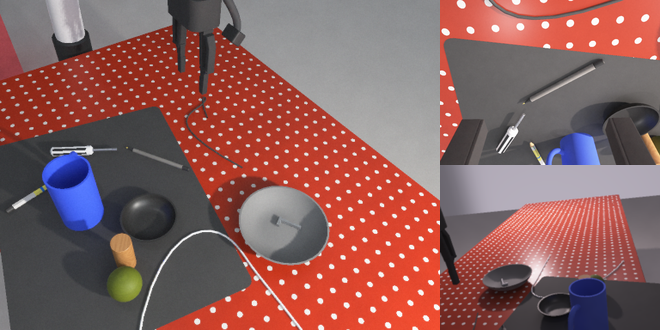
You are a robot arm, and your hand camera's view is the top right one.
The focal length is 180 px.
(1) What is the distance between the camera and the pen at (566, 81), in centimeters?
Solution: It's 24.6 centimeters away.
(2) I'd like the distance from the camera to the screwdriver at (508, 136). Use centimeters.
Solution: The screwdriver at (508, 136) sits about 30.9 centimeters away.
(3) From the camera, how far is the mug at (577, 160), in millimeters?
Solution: Looks like 304 millimeters.
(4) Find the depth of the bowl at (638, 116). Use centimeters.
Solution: It's 31.3 centimeters away.
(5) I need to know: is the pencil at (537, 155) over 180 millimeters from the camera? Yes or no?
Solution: yes
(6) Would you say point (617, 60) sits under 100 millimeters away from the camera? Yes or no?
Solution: no
